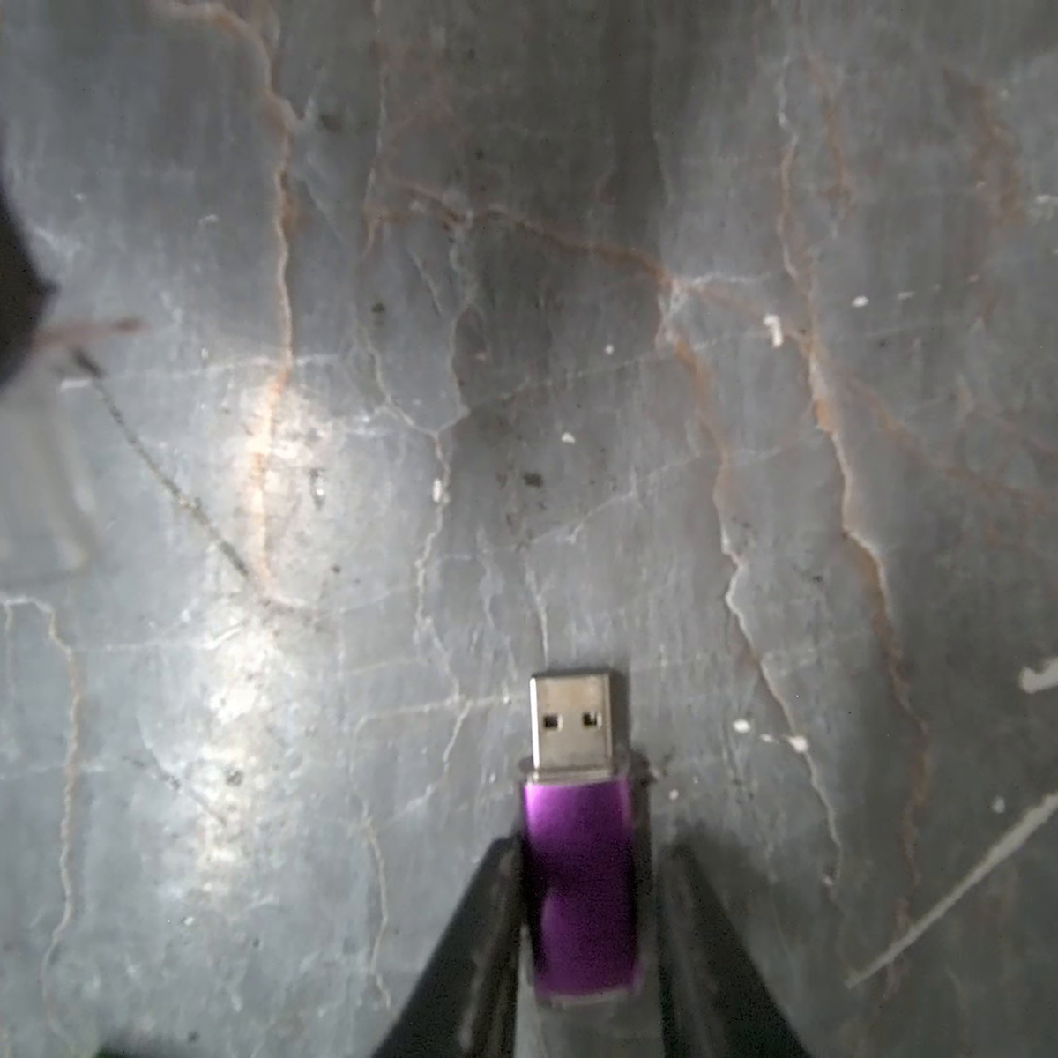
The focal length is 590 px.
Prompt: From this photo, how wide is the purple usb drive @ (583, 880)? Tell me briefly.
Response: Just about 17 mm.

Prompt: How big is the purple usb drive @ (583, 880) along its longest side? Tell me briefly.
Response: Around 47 mm long.

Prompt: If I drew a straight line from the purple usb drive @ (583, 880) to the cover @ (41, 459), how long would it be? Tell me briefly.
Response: Straight line: 104 mm.

